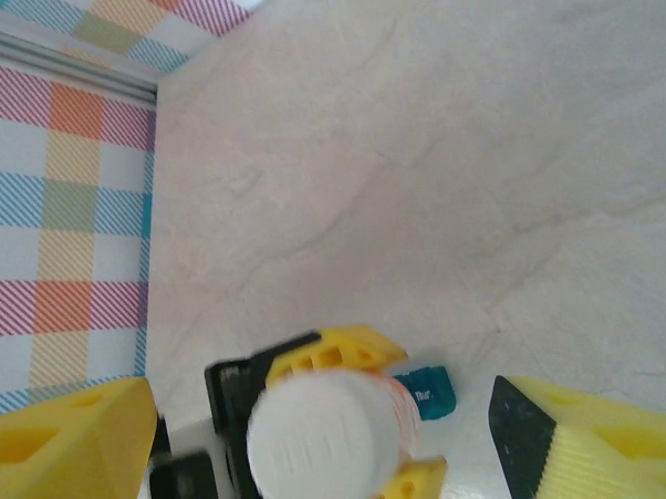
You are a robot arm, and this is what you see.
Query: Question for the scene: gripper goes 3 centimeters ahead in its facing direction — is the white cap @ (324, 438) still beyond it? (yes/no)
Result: No.
